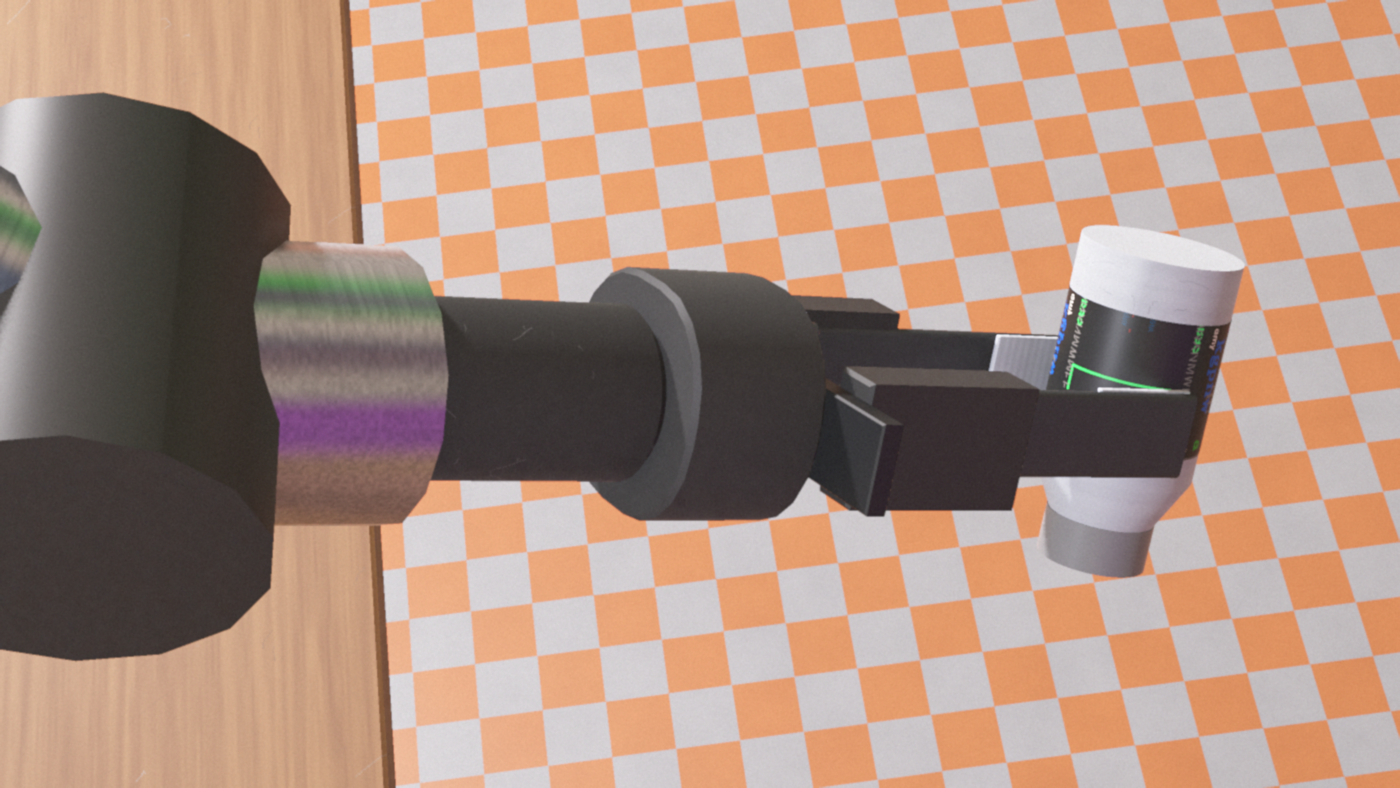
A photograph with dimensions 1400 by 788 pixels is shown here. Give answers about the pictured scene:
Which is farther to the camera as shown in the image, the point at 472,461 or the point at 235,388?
the point at 472,461

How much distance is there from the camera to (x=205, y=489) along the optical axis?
1.728 feet

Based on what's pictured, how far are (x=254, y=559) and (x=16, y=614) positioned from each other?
0.055 m

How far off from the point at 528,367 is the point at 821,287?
5.566 ft

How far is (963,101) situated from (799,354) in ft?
5.955

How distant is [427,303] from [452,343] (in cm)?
1.5

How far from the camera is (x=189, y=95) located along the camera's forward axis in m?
1.310

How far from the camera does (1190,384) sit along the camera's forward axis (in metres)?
0.697

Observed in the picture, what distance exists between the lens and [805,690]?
205.0 cm

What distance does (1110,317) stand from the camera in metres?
0.693

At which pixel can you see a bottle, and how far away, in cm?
(1134, 341), 69.1 cm

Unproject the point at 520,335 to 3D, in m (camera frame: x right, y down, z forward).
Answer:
(-0.041, -0.013, 0.604)

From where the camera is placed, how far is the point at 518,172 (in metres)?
2.387

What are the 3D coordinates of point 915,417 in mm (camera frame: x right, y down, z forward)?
(52, 6, 634)

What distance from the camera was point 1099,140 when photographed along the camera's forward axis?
237.3 centimetres

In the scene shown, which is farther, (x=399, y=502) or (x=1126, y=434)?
(x=1126, y=434)

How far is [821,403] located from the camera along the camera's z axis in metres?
0.629
